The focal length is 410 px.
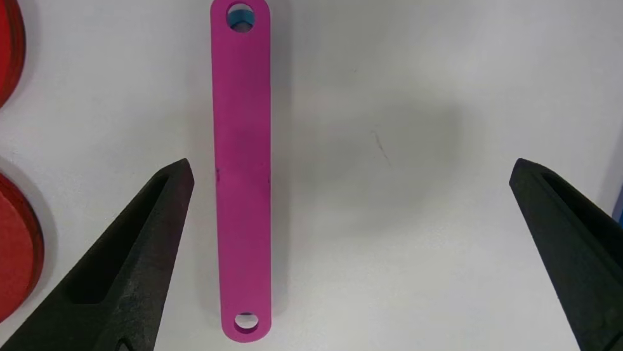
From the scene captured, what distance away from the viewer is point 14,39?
0.136m

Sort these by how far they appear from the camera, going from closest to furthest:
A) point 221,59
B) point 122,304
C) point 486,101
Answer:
point 122,304 → point 221,59 → point 486,101

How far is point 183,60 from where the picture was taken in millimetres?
148

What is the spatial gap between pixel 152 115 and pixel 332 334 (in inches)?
4.58

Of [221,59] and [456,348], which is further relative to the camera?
[456,348]

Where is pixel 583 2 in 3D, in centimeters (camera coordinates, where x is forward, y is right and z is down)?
(15.7, 10.6, -6.7)

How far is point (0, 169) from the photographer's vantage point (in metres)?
0.150

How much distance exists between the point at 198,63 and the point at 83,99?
0.140 ft

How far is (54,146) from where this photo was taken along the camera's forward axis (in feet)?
0.492

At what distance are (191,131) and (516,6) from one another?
132 millimetres

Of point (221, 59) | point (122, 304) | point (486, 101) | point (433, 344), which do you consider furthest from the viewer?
point (433, 344)

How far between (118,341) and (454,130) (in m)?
0.137

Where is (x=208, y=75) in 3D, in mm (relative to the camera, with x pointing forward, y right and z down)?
(150, -37, -36)

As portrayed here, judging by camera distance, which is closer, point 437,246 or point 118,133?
point 118,133

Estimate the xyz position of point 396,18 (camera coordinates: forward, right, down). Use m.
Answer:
(0.152, 0.032, -0.058)

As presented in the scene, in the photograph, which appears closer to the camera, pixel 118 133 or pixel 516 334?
pixel 118 133

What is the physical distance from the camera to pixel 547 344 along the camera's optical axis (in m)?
0.189

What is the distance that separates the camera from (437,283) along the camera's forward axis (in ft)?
0.579

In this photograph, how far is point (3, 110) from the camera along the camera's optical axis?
0.146m

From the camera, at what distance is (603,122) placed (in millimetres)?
168

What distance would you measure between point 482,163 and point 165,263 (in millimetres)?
128

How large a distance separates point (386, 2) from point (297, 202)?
0.269 ft

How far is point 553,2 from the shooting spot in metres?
0.156
